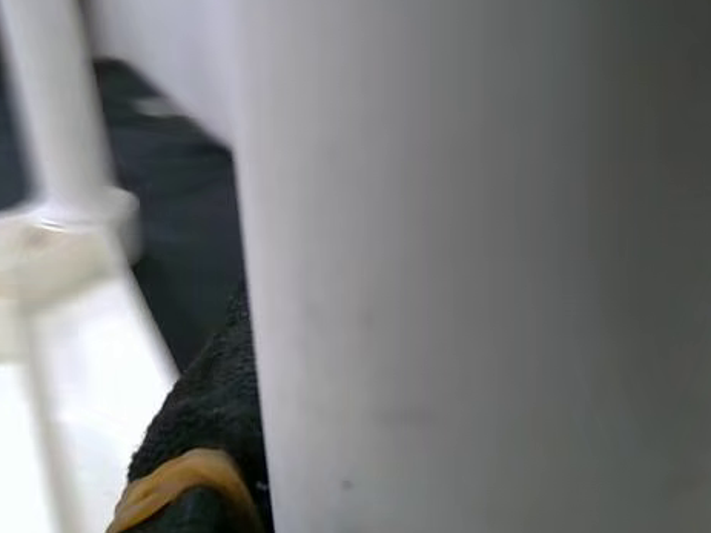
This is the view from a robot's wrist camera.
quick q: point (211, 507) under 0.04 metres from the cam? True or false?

false

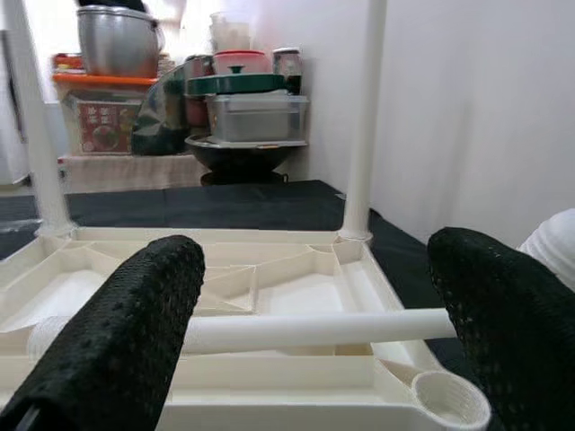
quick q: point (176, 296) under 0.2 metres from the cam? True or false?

true

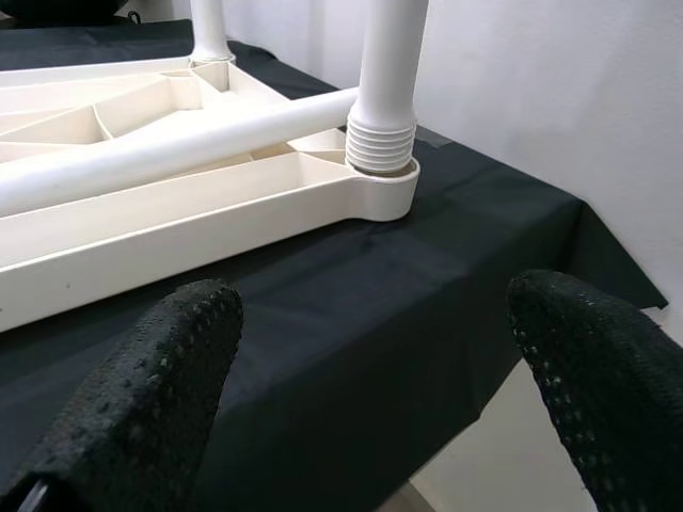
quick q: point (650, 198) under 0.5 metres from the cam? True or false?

true

